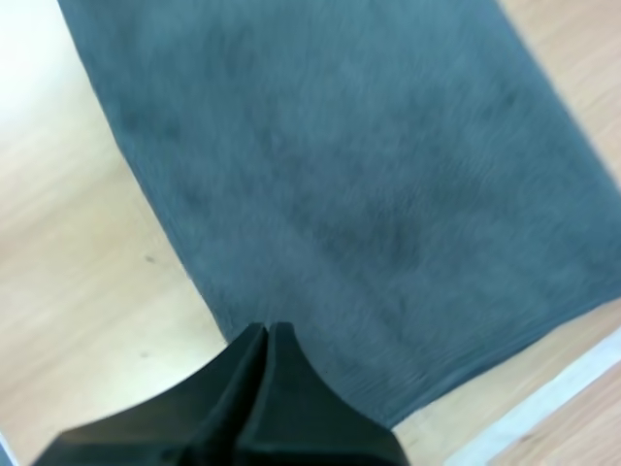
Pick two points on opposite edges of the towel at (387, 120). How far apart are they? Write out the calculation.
Physical size ≈ 19.2 cm
Edge pixels: (172, 244), (522, 43)
Size in the image = √((522 − 172)² + (244 − 43)²) = 404 px
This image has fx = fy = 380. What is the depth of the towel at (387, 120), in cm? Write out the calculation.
Depth = focal length × physical size ÷ size in the image = 380 × 19.2 ÷ 404 = 18.1 cm
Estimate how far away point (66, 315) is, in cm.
17.8
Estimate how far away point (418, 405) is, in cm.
16.2
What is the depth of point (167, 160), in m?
0.18
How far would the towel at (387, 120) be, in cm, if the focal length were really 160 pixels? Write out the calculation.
Depth = focal length × physical size ÷ size in the image = 160 × 19.2 ÷ 404 = 7.6 cm
